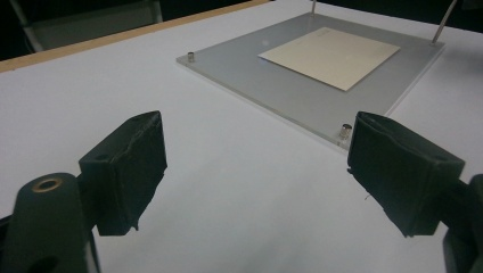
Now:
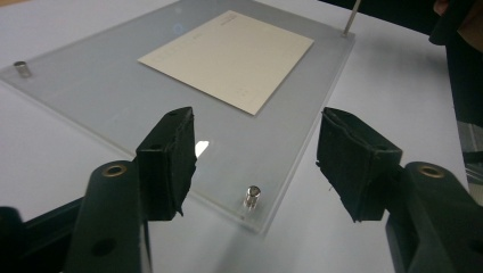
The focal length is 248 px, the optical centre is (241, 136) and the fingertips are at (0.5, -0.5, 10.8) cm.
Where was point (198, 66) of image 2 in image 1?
[301, 60]
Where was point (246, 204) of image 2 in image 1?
[341, 137]
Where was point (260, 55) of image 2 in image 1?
[350, 55]
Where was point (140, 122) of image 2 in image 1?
[262, 88]
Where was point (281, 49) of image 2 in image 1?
[368, 53]
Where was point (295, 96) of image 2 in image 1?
[380, 83]
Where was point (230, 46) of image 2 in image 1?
[325, 49]
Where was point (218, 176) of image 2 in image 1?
[319, 120]
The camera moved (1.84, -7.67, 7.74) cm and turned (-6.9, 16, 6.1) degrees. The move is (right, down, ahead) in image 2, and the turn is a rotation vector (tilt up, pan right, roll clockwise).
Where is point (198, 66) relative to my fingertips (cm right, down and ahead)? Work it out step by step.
Same point in image 1: (301, 60)
Lens distortion: small
With the camera's turn undone = (301, 60) rotated by (6.9, -16, -6.1) degrees = (222, 26)
Disparity in y = 26 - 66 = -40 px
Pixels from centre = 26 - 136 = -110 px
Depth = (focal length * move down - pixels from centre * move ahead) / disparity = (248 * (-7.67) - (-110) * 7.74) / (-40) = (-1902.16 - (-851.4)) / (-40) = -1050.76 / (-40) = 26.3 cm
Right of the camera = (x - centre x) * depth / focal length = (198 - 241) * 26.3 / 248 = -4.6 cm
Down from the camera = (y - centre y) * depth / focal length = (66 - 136) * 26.3 / 248 = -7.4 cm
Offset = (right, down, depth) - fingertips = (-4.6, -7.4, 26.3) - (0.5, -0.5, 10.8) = (-5.1, -6.9, 15.5) cm
Would closing now pinch that exact spot? no
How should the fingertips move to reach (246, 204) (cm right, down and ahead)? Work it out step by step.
Same point in image 1: (341, 137)
Lens distortion: small
With the camera's turn undone = (341, 137) rotated by (6.9, -16, -6.1) degrees = (265, 101)
Disparity in y = 101 - 204 = -103 px
Pixels from centre = 101 - 136 = -35 px
Depth = (focal length * move down - pixels from centre * move ahead) / disparity = (248 * (-7.67) - (-35) * 7.74) / (-103) = (-1902.16 - (-270.9)) / (-103) = -1631.26 / (-103) = 15.8 cm
Right of the camera = (x - centre x) * depth / focal length = (246 - 241) * 15.8 / 248 = 0.3 cm
Down from the camera = (y - centre y) * depth / focal length = (204 - 136) * 15.8 / 248 = 4.3 cm
Offset = (right, down, depth) - fingertips = (0.3, 4.3, 15.8) - (0.5, -0.5, 10.8) = (-0.2, 4.8, 5.0) cm
Would closing now pinch that exact spot? no
